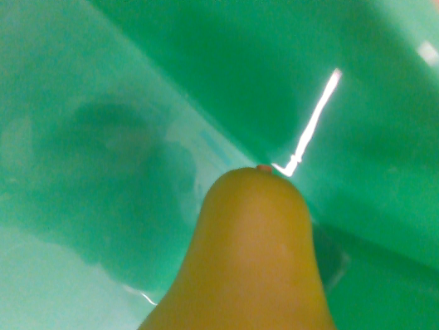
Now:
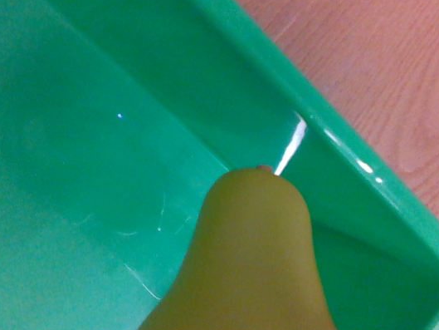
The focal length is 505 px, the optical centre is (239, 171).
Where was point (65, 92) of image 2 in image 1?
[54, 76]
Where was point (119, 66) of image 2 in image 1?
[130, 42]
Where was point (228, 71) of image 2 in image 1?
[314, 32]
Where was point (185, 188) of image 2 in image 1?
hidden
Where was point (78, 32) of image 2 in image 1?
out of view
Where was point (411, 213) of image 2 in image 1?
out of view
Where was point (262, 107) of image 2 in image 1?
[363, 92]
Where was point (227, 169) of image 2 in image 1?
hidden
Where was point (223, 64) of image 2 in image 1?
[307, 20]
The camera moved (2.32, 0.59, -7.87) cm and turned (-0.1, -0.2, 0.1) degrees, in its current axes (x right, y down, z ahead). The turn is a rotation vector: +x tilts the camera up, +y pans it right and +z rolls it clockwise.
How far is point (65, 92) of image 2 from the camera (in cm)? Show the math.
Match in image 1: (54, 76)
Lens distortion: small
Without the rotation = (54, 76) rotated by (0.1, 0.2, -0.1) degrees = (56, 76)
Disparity in y = 76 - 92 = -16 px
Pixels from centre = 76 - 171 = -95 px
Depth = (focal length × move down - pixels from centre × move ahead) / disparity = (505 × 0.59 - (-95) × (-7.87)) / (-16) = (297.95 - 747.65) / (-16) = -449.7 / (-16) = 28.1 cm
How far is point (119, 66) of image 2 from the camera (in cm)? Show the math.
Match in image 1: (130, 42)
Lens distortion: small
Without the rotation = (130, 42) rotated by (0.1, 0.2, -0.1) degrees = (132, 41)
Disparity in y = 41 - 66 = -25 px
Pixels from centre = 41 - 171 = -130 px
Depth = (focal length × move down - pixels from centre × move ahead) / disparity = (505 × 0.59 - (-130) × (-7.87)) / (-25) = (297.95 - 1023.1) / (-25) = -725.15 / (-25) = 29.0 cm
